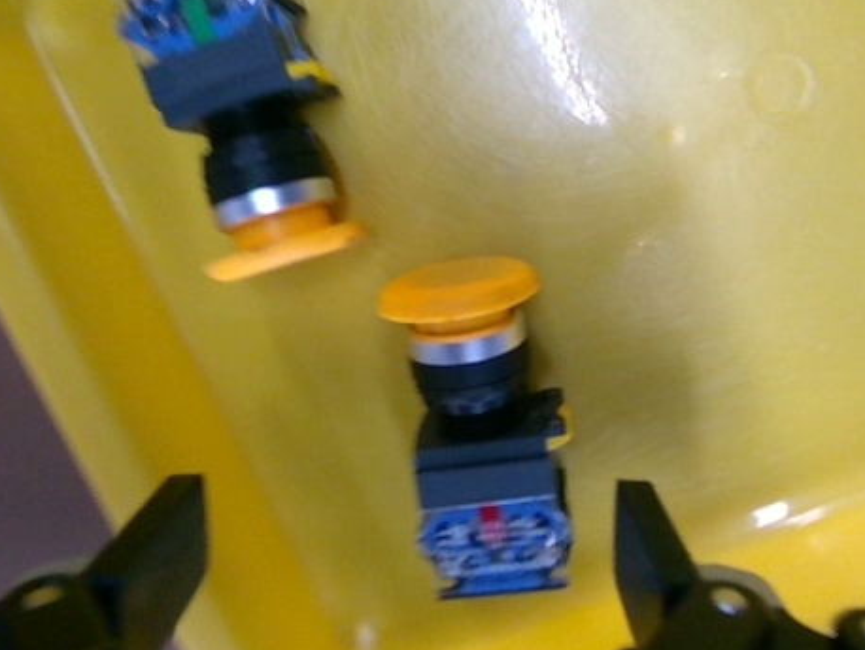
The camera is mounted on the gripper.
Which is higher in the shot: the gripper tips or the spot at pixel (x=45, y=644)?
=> The gripper tips.
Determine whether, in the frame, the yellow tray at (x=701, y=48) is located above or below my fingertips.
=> Above.
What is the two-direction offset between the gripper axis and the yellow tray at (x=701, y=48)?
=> Right: 7.0 centimeters and up: 10.4 centimeters.
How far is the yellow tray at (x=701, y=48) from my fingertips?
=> 12.8 centimeters.
